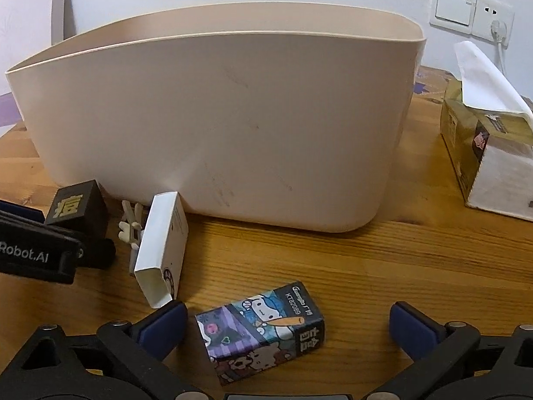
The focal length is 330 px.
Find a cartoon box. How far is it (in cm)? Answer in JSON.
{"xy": [264, 338], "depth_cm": 12.3}
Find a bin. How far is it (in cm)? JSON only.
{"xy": [223, 121], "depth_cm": 13.9}
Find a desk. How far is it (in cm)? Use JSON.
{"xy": [445, 273], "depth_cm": 17.6}
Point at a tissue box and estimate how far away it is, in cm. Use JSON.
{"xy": [510, 160], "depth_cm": 18.4}
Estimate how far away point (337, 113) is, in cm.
12.8
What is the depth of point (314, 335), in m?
0.13
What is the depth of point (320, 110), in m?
0.13
